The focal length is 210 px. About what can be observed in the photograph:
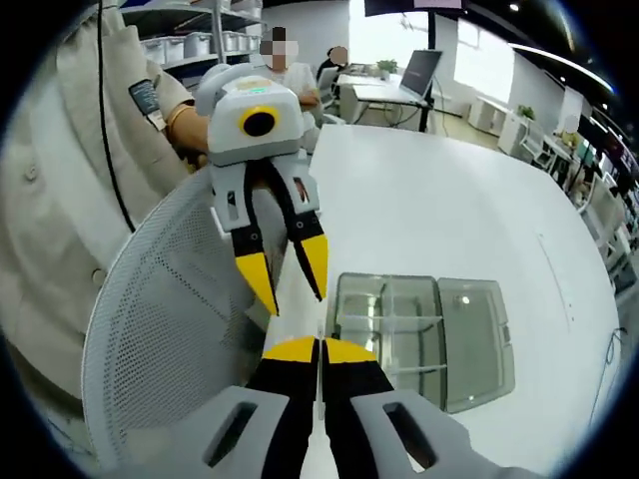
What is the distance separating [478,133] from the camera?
9.056 feet

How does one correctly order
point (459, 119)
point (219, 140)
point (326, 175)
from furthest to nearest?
point (459, 119) → point (326, 175) → point (219, 140)

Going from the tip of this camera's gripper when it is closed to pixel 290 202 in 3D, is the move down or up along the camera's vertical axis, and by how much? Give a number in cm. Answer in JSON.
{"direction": "up", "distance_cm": 9.4}

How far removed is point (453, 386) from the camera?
14.8cm

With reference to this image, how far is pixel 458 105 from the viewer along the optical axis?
302.6cm

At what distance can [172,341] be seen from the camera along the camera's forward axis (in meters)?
0.16

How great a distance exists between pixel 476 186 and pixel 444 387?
18.72 inches

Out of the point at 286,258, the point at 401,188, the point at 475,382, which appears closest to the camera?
the point at 475,382

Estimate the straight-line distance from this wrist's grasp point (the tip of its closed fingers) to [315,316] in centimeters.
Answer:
12.2

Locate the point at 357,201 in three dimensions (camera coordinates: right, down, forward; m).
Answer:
(0.069, -0.078, 0.377)

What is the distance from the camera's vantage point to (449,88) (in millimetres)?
2832

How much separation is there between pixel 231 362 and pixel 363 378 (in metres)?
0.22

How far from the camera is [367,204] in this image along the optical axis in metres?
0.37

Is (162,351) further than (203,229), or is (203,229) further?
(203,229)

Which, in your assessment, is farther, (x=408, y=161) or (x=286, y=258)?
(x=408, y=161)

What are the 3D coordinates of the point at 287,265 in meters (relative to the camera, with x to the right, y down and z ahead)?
(-0.047, 0.032, 0.294)

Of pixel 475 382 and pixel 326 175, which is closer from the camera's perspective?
pixel 475 382

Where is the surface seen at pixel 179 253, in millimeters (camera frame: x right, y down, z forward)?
(-155, 12, 195)

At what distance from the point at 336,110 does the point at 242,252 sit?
9.843 ft

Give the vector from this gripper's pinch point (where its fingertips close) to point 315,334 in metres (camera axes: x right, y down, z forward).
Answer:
(-0.010, 0.045, 0.104)

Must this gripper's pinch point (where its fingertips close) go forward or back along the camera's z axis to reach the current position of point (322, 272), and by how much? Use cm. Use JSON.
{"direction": "forward", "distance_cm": 3.1}

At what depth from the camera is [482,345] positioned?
17.2cm

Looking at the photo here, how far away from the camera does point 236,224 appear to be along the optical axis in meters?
0.14

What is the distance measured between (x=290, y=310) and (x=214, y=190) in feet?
0.55

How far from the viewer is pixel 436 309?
0.20 metres

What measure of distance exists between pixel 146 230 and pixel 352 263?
26.0 centimetres

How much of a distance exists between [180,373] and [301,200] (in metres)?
0.21
